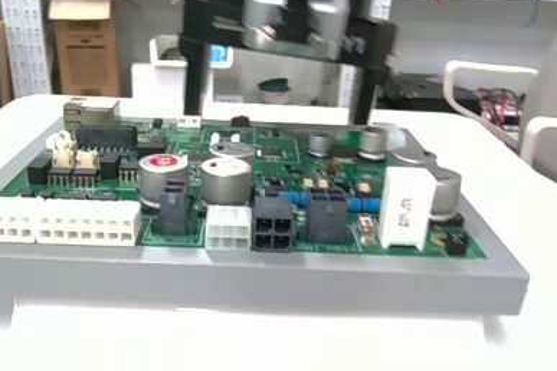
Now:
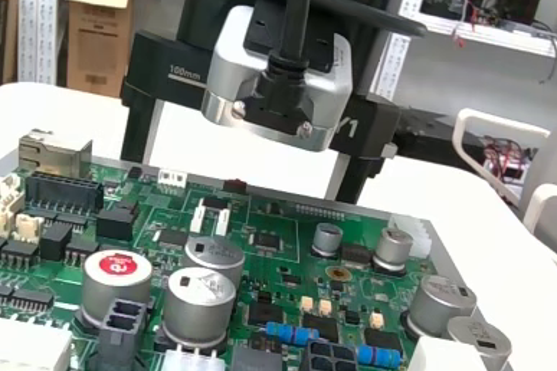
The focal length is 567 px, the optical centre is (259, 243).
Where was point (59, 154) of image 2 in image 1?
[96, 113]
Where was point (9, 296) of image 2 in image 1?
[87, 198]
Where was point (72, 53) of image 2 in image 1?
[64, 71]
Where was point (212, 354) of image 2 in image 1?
[241, 206]
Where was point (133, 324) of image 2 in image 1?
[181, 190]
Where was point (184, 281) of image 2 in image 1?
[213, 164]
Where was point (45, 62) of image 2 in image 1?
[39, 83]
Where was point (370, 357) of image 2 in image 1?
[359, 205]
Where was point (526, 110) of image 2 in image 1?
[514, 56]
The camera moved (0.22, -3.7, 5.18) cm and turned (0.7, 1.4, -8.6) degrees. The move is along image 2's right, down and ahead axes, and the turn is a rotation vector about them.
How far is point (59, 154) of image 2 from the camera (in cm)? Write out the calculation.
Match in image 1: (96, 113)
Lens distortion: small
Corrected for the turn = (96, 113) rotated by (-0.7, -1.4, 8.6) degrees = (102, 95)
Shift in y = 95 - 154 = -59 px
Pixels from centre = 95 - 243 = -148 px
Depth = (focal length * move down - pixels from centre * move ahead) / shift = (567 * (-3.7) - (-148) * 5.18) / (-59) = (-2097.9 - (-766.64)) / (-59) = -1331.26 / (-59) = 22.6 cm
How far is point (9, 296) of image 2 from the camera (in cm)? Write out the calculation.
Match in image 1: (87, 198)
Lens distortion: small
Corrected for the turn = (87, 198) rotated by (-0.7, -1.4, 8.6) degrees = (80, 178)
Shift in y = 178 - 296 = -118 px
Pixels from centre = 178 - 243 = -65 px
Depth = (focal length * move down - pixels from centre * move ahead) / shift = (567 * (-3.7) - (-65) * 5.18) / (-118) = (-2097.9 - (-336.7)) / (-118) = -1761.2 / (-118) = 14.9 cm
